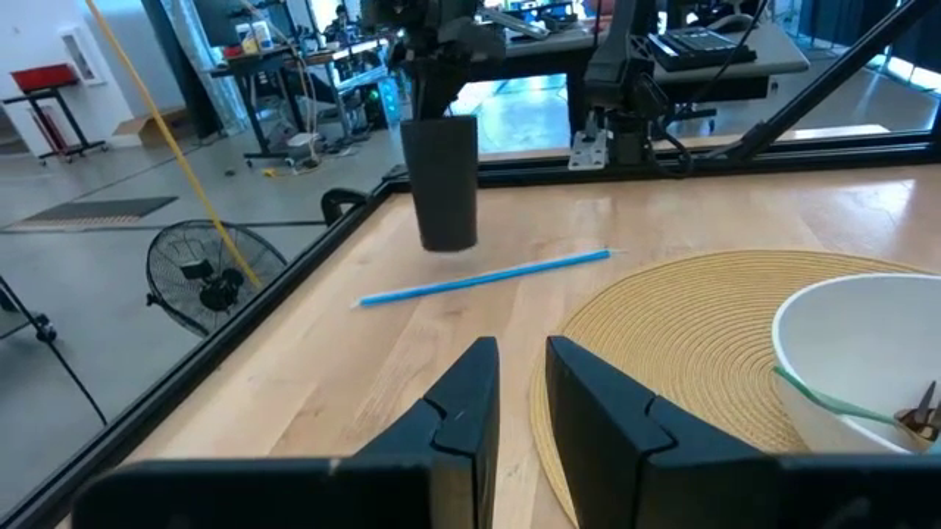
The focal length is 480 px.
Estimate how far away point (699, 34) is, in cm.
103.7
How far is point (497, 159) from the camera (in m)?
0.80
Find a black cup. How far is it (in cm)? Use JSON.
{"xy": [438, 140], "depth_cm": 44.5}
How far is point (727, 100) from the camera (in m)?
0.90
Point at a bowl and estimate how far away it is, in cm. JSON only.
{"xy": [857, 325], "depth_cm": 28.4}
